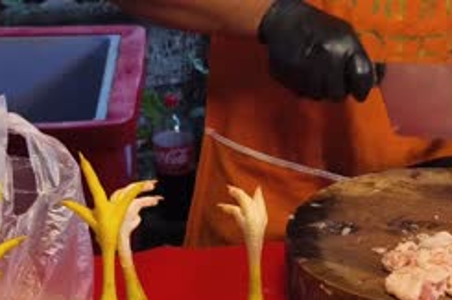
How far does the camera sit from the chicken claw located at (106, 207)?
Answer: ~1.59m
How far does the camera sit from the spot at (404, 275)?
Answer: ~1.95m
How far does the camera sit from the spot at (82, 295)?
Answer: ~1.83m
